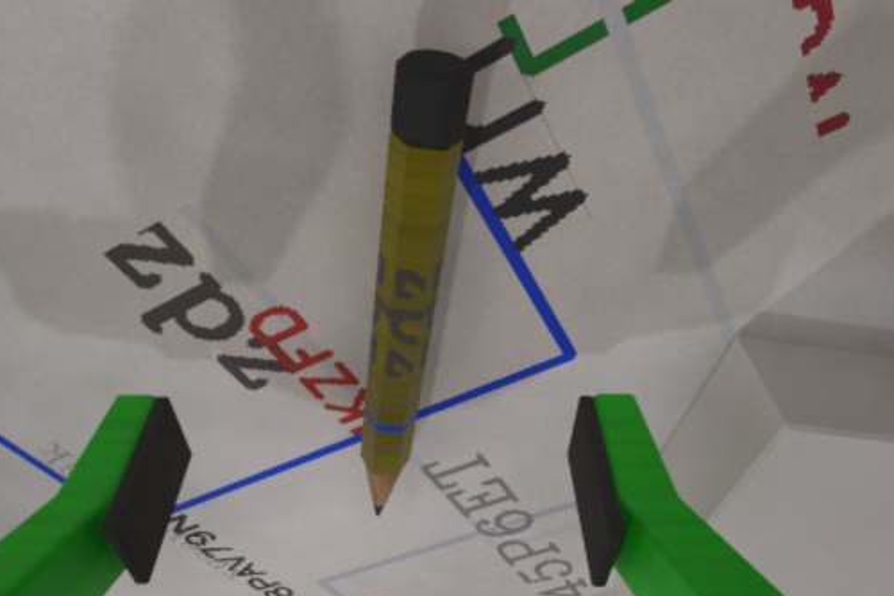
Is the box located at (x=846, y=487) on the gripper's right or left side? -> right
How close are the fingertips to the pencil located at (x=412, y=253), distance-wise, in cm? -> about 3.0 centimetres
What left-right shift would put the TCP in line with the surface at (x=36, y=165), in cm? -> 5.2 centimetres left
